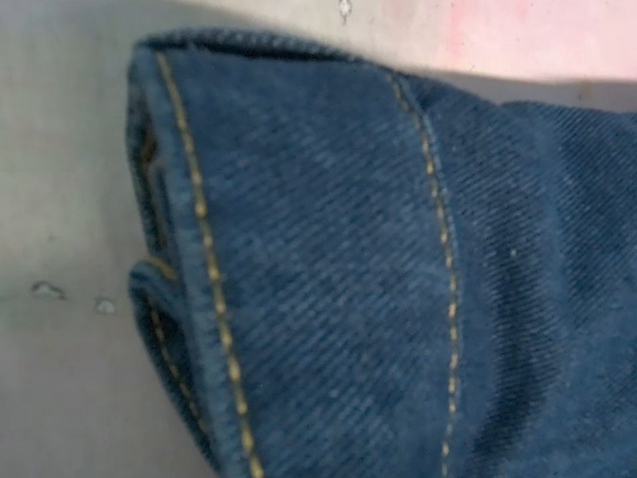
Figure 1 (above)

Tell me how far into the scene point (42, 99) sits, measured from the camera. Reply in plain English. Close to 89 millimetres.
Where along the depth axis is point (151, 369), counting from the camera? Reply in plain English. I'd estimate 85 millimetres.
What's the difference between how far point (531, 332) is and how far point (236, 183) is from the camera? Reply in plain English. That's about 23 millimetres.
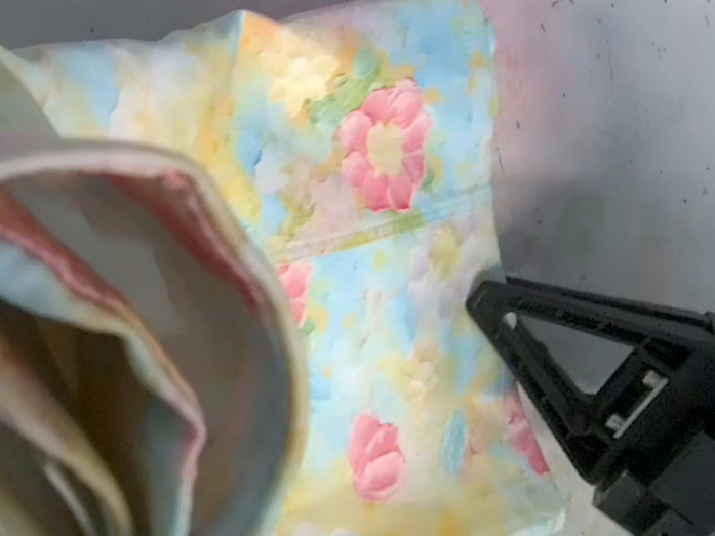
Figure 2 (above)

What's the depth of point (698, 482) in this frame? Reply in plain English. Around 290 millimetres.
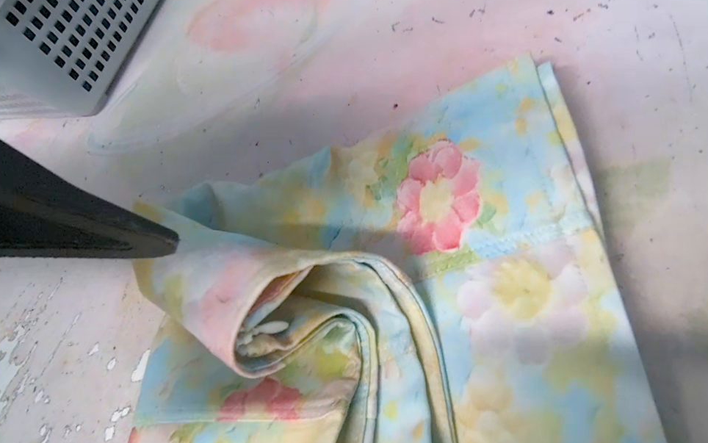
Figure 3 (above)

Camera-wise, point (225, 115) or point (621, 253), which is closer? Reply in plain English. The nearer one is point (621, 253).
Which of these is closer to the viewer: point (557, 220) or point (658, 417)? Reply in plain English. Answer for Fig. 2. It looks like point (658, 417) is nearer.
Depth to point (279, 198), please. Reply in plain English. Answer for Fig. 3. Maybe 273 millimetres.
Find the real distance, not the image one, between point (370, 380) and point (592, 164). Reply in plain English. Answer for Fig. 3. About 128 millimetres.
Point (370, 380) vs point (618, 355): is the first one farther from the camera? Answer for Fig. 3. Yes.
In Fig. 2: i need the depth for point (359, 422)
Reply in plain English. 285 millimetres, roughly.
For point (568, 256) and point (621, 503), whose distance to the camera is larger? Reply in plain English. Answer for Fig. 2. My answer is point (568, 256).
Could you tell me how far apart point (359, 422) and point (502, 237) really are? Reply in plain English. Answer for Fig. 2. It's about 134 millimetres.
